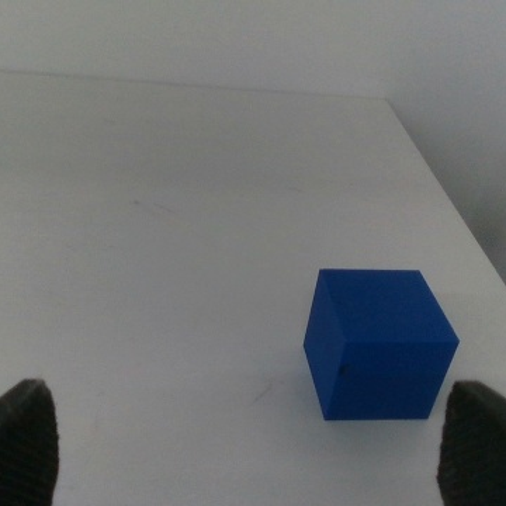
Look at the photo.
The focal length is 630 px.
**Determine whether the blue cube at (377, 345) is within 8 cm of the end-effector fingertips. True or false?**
false

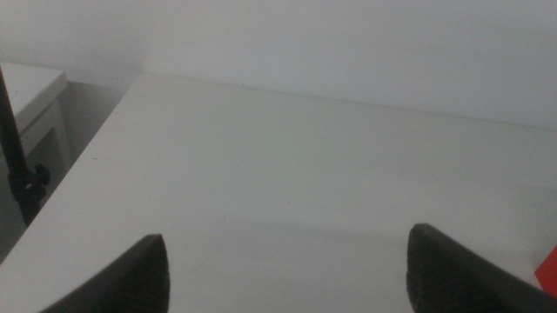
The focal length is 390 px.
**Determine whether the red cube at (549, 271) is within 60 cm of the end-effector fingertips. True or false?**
true

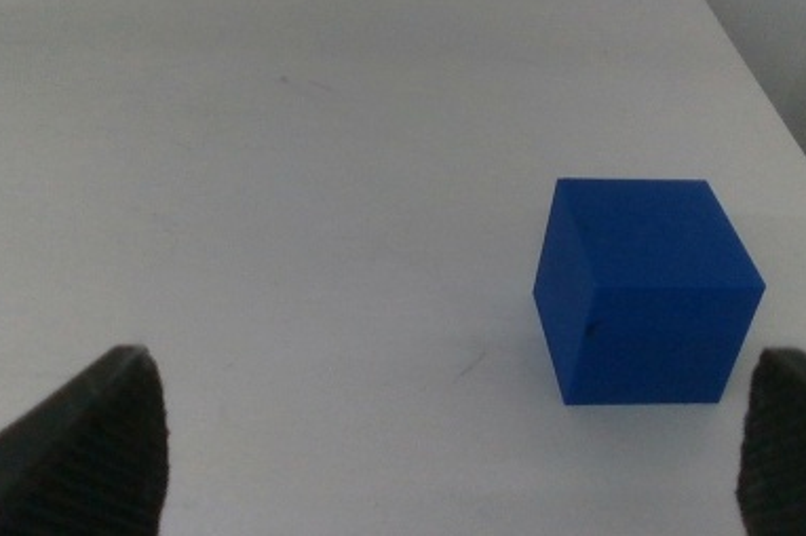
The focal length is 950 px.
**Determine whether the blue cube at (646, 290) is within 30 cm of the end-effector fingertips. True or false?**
true

